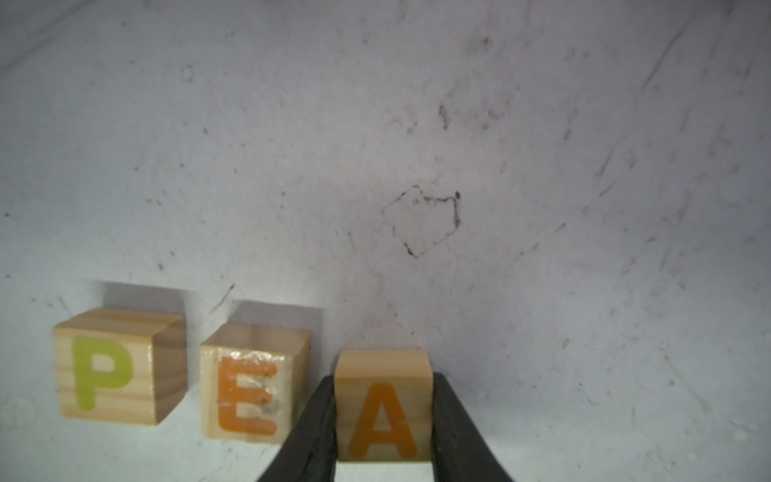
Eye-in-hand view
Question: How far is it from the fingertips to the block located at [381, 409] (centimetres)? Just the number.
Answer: 1.2

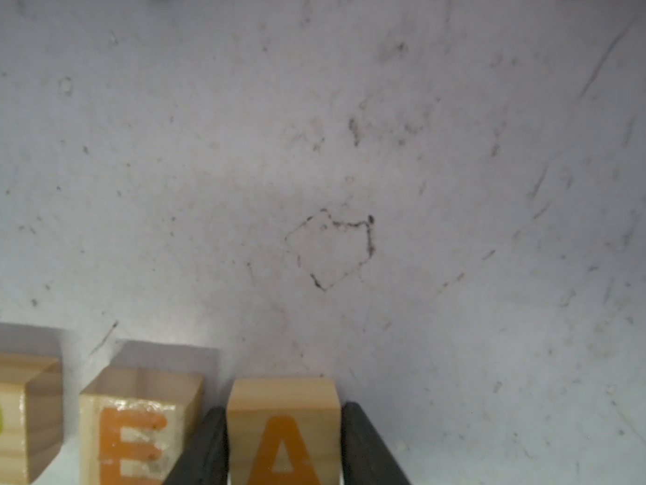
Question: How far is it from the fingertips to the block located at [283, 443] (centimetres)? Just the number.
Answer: 1.2

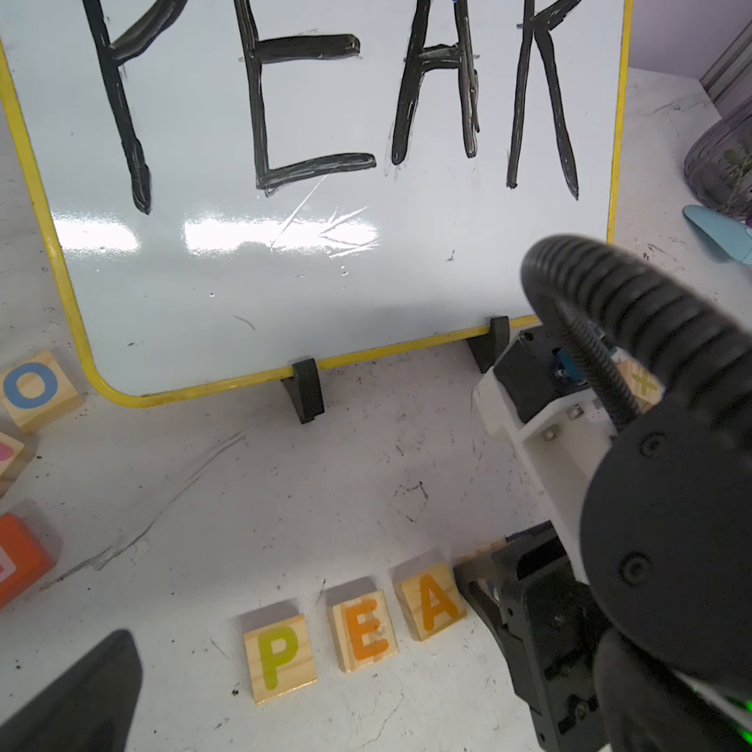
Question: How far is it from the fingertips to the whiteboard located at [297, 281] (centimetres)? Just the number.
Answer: 19.9

